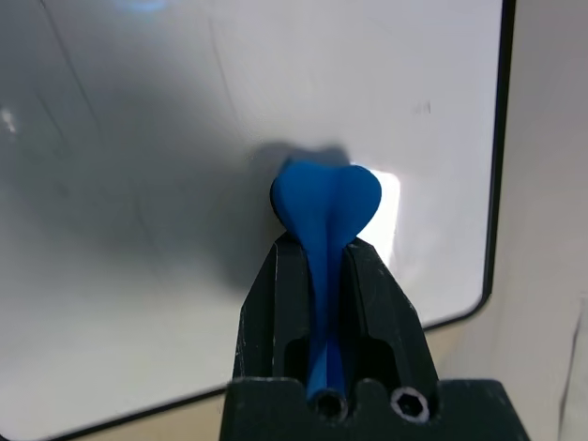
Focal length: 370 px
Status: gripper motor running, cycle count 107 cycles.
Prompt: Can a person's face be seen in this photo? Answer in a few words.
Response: No, no face is visible.

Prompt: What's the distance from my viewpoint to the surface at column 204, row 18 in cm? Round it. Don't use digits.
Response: Eleven centimetres.

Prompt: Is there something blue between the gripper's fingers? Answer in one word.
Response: Yes

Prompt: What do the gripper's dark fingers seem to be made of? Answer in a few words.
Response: Black plastic or rubber

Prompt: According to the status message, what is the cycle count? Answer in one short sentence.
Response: The cycle count is 107 cycles.

